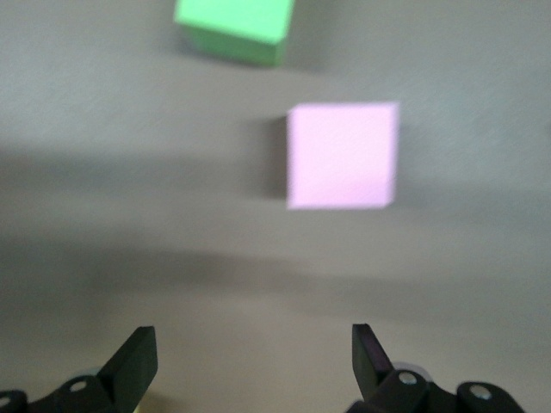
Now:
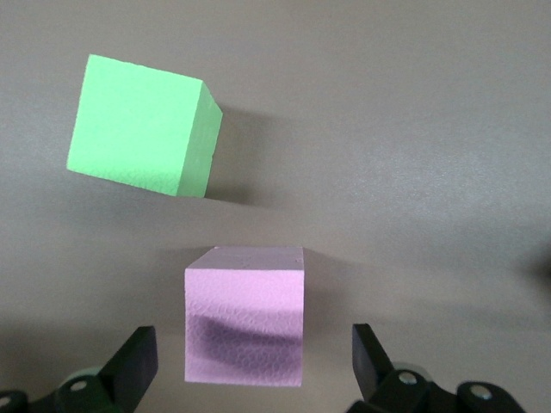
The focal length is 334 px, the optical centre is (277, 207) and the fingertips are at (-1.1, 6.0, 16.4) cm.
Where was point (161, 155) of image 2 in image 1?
[263, 12]
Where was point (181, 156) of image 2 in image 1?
[281, 13]
